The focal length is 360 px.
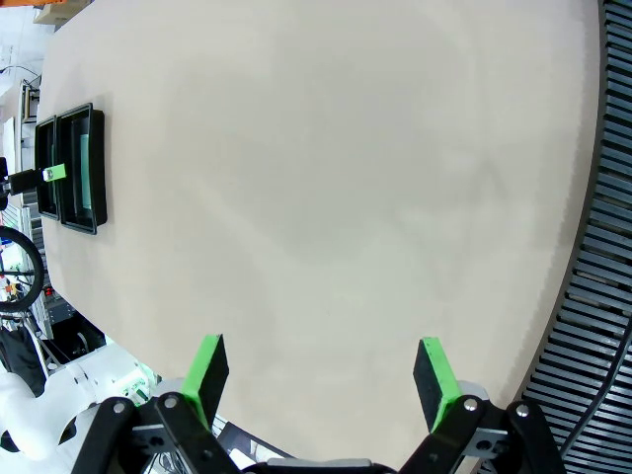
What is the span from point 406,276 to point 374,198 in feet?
0.204

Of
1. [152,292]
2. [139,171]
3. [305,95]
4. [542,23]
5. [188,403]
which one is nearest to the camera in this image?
[188,403]

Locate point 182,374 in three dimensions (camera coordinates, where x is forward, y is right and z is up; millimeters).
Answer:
(441, -184, -177)

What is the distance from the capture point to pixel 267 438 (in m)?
0.380

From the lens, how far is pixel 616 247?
0.158 metres

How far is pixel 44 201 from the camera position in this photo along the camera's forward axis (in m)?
0.571

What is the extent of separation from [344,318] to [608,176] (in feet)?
0.740

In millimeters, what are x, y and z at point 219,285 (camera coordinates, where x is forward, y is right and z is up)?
(358, -100, -42)

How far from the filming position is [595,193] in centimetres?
16.0

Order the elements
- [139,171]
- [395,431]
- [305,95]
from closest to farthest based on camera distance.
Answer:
[305,95] → [395,431] → [139,171]

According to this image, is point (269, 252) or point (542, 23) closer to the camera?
point (542, 23)

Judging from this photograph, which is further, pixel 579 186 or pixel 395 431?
pixel 395 431

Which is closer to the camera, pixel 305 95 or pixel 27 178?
pixel 305 95

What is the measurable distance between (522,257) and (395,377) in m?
0.142

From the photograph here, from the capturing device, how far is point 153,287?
42.7cm

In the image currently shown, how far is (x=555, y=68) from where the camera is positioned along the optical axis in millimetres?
170

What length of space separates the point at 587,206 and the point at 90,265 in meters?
0.664

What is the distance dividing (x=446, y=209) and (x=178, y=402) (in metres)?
0.204

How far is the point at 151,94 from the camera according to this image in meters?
0.359

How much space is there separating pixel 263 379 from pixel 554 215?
31.4cm

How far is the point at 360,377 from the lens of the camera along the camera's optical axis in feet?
0.964

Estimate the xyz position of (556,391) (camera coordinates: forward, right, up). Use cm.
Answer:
(19.1, 16.8, -10.2)

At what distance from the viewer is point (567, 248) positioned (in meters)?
0.192
